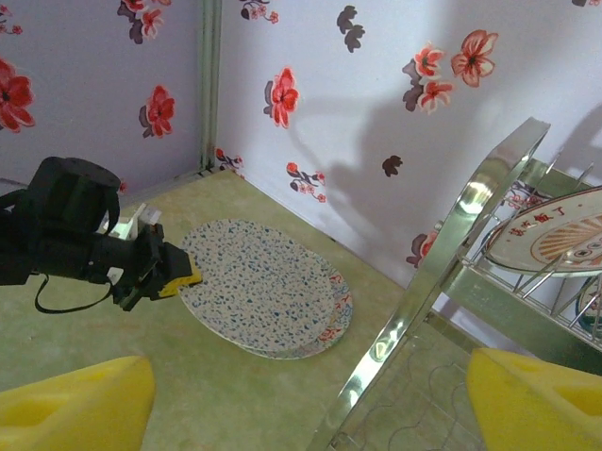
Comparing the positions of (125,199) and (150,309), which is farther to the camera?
(125,199)

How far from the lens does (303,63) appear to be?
2.207 feet

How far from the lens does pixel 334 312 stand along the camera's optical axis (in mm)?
624

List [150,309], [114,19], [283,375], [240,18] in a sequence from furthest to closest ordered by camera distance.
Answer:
1. [240,18]
2. [114,19]
3. [150,309]
4. [283,375]

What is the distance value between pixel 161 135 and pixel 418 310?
71.1 centimetres

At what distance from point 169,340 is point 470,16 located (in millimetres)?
619

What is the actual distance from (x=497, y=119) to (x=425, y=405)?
422 mm

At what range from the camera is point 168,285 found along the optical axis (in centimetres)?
46.3

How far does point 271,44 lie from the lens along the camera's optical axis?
2.302ft

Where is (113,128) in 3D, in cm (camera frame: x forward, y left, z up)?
(73.7, 37.7, 19.4)

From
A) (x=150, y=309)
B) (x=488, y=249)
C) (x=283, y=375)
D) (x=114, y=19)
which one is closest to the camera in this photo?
(x=488, y=249)

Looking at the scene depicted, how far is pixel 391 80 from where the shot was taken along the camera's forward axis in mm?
581

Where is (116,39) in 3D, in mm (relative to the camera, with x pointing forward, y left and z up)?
(651, 328, 332)

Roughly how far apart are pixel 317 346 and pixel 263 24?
0.59 meters

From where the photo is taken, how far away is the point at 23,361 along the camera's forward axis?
49.0 centimetres

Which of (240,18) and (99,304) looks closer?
(99,304)

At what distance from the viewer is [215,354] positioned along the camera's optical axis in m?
0.55

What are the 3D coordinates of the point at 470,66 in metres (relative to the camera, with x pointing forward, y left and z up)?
(0.501, -0.233, 0.219)

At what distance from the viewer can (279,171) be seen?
82.1 centimetres

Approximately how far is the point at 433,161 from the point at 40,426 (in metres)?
0.60

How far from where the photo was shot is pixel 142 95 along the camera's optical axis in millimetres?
745

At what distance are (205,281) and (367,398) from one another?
0.945 feet

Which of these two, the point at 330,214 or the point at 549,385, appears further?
the point at 330,214
